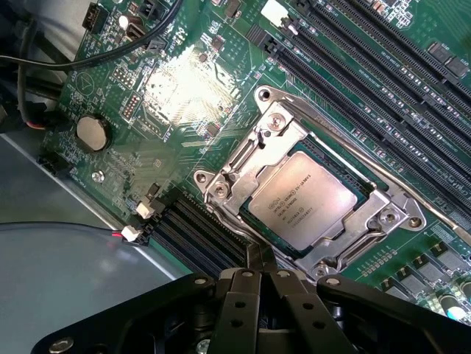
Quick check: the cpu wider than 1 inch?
Yes.
